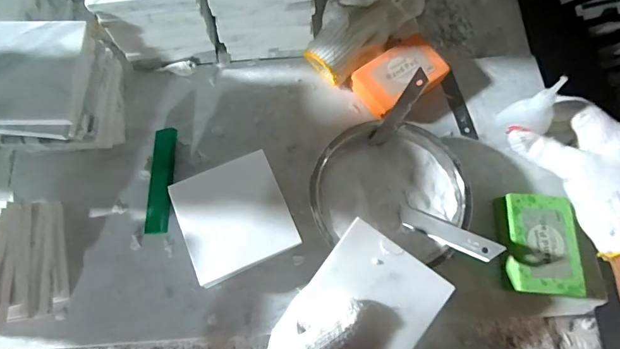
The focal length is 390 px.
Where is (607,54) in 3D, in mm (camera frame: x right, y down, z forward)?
(925, -378, 1264)

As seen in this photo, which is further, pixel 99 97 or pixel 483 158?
pixel 483 158

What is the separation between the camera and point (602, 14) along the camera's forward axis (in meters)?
1.282

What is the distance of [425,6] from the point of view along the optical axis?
49.7 cm

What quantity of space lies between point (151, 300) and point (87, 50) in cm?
24.7

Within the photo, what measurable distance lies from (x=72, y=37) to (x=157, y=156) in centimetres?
13.7

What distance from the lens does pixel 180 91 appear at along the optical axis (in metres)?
0.448

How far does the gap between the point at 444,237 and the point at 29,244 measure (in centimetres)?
37.5

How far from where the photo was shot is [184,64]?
0.437 metres

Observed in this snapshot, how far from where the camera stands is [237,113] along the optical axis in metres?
0.437

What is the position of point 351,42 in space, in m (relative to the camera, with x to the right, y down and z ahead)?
(0.045, -0.148, 0.434)

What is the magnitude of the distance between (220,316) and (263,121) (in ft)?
0.686

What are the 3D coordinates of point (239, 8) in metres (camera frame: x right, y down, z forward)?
(-0.069, -0.162, 0.370)

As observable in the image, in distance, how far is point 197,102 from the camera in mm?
443

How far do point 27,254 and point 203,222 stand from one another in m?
0.152

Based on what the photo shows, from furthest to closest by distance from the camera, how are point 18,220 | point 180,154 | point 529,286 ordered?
point 180,154 > point 529,286 > point 18,220

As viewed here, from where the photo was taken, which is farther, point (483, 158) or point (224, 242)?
point (483, 158)

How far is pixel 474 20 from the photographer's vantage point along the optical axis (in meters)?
0.502

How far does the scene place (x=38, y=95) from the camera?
1.035 feet

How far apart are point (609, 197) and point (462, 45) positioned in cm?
24.1

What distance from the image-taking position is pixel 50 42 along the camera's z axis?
1.080 ft

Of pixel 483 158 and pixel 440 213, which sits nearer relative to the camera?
pixel 440 213

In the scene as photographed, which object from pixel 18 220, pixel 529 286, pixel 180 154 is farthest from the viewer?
pixel 180 154
